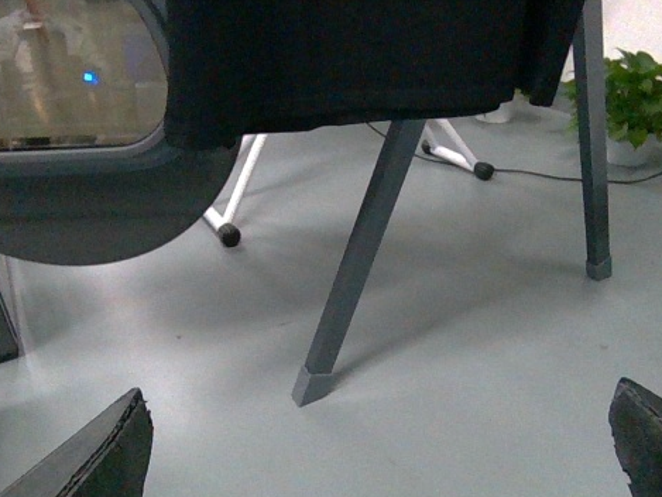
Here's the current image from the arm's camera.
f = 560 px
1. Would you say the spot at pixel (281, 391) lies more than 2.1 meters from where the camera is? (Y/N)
N
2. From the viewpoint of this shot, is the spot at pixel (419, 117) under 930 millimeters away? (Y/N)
Y
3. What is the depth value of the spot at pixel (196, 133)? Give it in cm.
51.6 centimeters
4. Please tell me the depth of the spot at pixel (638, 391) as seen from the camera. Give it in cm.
9.3 centimeters
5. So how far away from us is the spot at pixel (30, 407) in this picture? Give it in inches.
33.9 inches
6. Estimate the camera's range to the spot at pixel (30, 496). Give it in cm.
7.0 centimeters
